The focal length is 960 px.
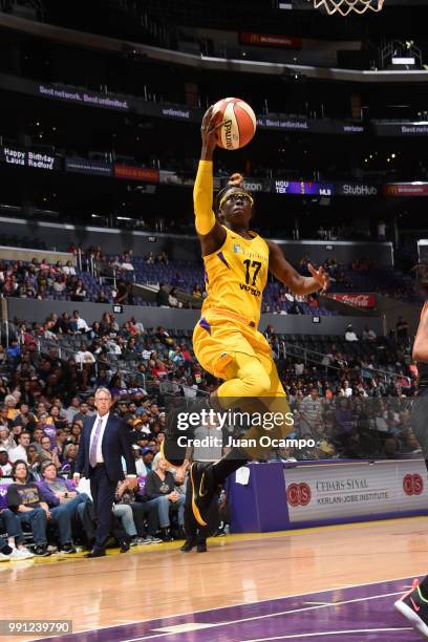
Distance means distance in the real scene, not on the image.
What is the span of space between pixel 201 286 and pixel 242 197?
28060mm

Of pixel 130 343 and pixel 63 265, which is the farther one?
pixel 63 265

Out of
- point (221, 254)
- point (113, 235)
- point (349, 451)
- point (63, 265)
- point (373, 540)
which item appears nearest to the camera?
point (221, 254)

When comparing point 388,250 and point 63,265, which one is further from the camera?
point 388,250

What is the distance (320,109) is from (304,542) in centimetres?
3480

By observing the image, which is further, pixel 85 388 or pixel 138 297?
pixel 138 297

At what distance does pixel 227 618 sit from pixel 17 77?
101 feet

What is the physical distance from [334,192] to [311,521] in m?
27.3

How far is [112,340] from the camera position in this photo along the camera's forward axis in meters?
24.5

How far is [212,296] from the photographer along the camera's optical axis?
22.1ft

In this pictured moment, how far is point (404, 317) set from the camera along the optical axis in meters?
38.2

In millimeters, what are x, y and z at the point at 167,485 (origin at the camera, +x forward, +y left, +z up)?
(14727, 713, -2508)

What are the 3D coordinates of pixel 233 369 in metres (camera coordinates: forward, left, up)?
(6.44, -0.13, -0.33)

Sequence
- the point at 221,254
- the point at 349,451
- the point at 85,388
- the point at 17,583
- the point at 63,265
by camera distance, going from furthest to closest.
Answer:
the point at 63,265, the point at 85,388, the point at 349,451, the point at 17,583, the point at 221,254

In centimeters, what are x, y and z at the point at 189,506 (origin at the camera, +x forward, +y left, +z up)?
(752, 19, -144)

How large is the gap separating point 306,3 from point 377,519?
31.4m

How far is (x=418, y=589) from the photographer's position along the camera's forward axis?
5.74m

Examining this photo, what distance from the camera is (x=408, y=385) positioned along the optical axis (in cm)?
2827

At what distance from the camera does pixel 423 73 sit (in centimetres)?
4334

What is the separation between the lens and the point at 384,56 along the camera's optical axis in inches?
1770

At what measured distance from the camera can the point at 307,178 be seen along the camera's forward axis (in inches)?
1693

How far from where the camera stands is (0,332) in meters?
24.2

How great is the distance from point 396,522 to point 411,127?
2898 cm
